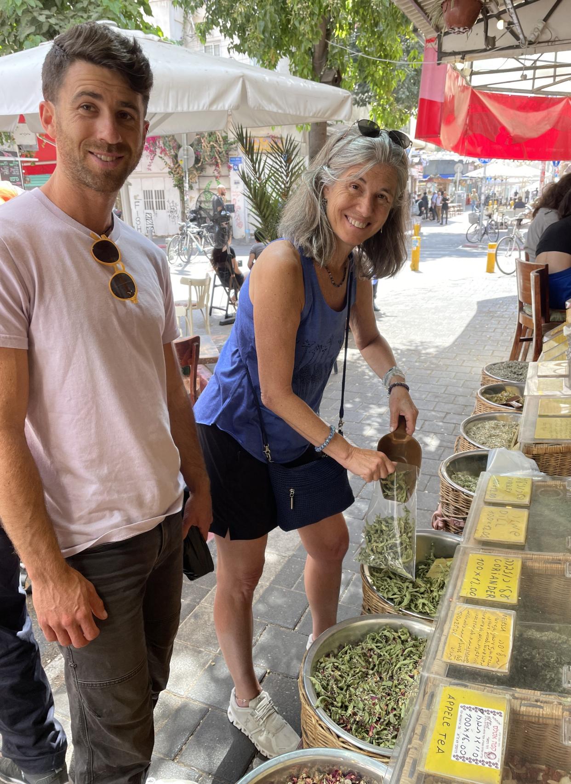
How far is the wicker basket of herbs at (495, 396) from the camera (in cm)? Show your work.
Edge pixels: (475, 398), (523, 396)
Physical size ≈ 31.8 cm
Size in pixels = √((523 − 475)² + (398 − 396)²) = 48 px
Focal length ≈ 570 px
Distance = focal length × physical size ÷ size in pixels = 570 × 31.8 ÷ 48 = 377.6 cm
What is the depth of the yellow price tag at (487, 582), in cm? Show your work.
Edge pixels: (463, 576), (519, 583)
Physical size ≈ 14.3 cm
Size in pixels = √((519 − 463)² + (583 − 576)²) = 56 px
Distance = focal length × physical size ÷ size in pixels = 570 × 14.3 ÷ 56 = 145.6 cm
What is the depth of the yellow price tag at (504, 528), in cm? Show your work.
Edge pixels: (476, 525), (527, 525)
Physical size ≈ 14.9 cm
Size in pixels = 527 − 476 = 51 px
Distance = focal length × physical size ÷ size in pixels = 570 × 14.9 ÷ 51 = 166.5 cm
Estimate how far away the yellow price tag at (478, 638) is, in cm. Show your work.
Edge pixels: (447, 633), (512, 643)
Physical size ≈ 14.4 cm
Size in pixels = √((512 − 447)² + (643 − 633)²) = 66 px
Distance = focal length × physical size ÷ size in pixels = 570 × 14.4 ÷ 66 = 124.4 cm
